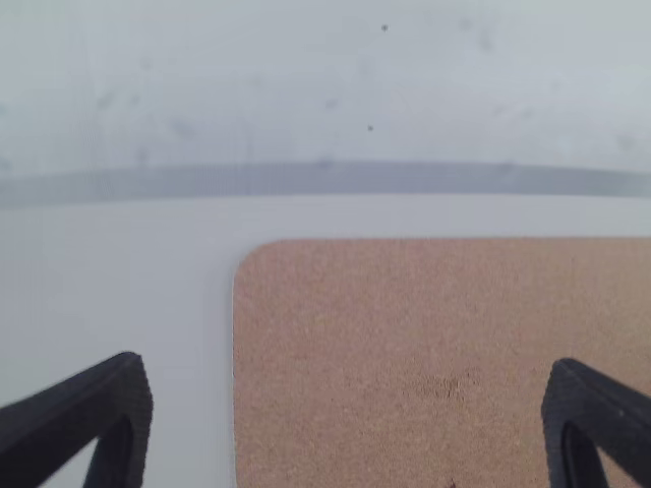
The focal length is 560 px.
I want to know how far the surface at [320, 347] is from the surface at [513, 203]. No need to be exact.
0.21m

I want to know how far the surface at [265, 369] is from the surface at [205, 263]. No need to be exact.
0.09m

I want to know how far the surface at [420, 124] is from the surface at [320, 122]. No need to be exact.
0.13m

Taking the surface at [265, 369] as the reference, how far behind it is the surface at [513, 203] in depth? No need to be exact.
0.11m

How far away from the viewer does the surface at [320, 347] sit? No need to be exact.
0.34m

